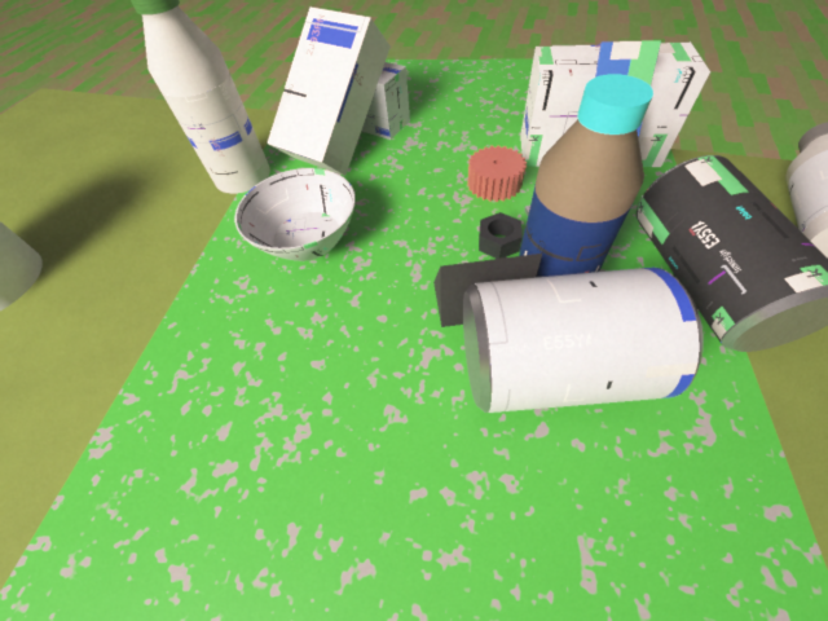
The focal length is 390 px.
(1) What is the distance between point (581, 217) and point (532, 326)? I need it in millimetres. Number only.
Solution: 70
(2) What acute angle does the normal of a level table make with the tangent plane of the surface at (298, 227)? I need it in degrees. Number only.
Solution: 90
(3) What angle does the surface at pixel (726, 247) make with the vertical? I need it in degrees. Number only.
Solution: 44
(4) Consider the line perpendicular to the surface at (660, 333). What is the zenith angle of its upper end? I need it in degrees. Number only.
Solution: 30
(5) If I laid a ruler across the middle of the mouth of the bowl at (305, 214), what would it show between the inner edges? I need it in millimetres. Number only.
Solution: 92
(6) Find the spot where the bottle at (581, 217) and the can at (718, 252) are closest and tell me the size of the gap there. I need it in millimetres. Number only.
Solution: 43
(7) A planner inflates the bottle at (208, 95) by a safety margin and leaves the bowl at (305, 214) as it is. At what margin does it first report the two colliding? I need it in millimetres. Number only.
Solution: 50
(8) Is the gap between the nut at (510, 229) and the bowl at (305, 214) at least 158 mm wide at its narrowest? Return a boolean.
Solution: False
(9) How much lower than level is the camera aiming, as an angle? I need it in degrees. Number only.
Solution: 55
